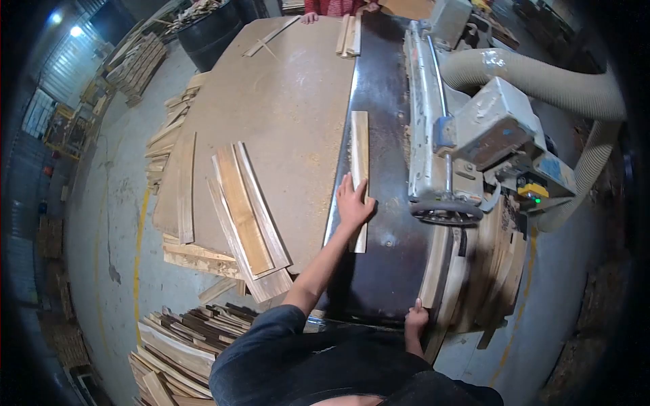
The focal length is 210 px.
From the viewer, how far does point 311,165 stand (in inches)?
28.35

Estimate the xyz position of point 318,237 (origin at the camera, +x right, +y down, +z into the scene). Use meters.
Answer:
(-0.007, 0.107, 0.664)

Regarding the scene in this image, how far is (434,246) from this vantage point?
60.9cm

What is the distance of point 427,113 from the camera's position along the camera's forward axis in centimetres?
54.1

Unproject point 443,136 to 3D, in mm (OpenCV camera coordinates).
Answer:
(323, -177, 457)

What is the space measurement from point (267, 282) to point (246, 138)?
0.553 meters

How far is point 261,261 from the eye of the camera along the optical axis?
24.78 inches

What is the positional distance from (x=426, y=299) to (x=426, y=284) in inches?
2.09

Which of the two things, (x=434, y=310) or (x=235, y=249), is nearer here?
(x=434, y=310)

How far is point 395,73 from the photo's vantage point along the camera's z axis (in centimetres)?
75.5

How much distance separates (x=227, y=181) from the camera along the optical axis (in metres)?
0.692

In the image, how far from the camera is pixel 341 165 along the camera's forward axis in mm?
697

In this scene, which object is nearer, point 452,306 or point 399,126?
point 452,306

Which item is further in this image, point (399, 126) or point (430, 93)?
point (399, 126)

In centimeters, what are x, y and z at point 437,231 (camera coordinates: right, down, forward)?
(39.7, 9.3, 62.5)

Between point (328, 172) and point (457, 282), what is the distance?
577mm

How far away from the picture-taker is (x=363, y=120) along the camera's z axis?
701mm

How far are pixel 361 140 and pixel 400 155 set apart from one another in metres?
0.146

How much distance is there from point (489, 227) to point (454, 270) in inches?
8.71

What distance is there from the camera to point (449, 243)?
1.886ft

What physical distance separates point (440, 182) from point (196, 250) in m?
0.872
